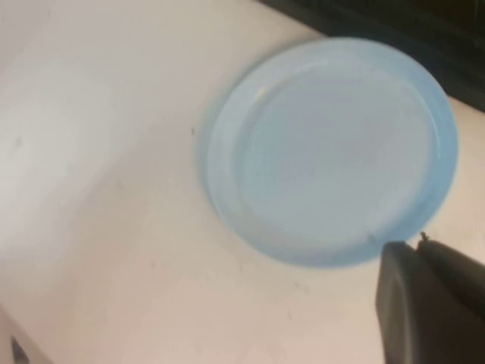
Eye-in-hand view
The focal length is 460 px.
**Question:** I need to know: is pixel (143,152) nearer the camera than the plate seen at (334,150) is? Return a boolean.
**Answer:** False

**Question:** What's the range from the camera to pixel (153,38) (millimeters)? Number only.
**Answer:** 461

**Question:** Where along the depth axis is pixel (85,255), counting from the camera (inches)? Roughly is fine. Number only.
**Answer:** 17

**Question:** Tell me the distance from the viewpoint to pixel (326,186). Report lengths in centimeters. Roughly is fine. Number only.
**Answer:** 36

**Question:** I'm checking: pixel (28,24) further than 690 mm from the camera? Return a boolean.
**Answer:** False

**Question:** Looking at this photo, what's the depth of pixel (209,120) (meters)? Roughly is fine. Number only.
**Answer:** 0.42

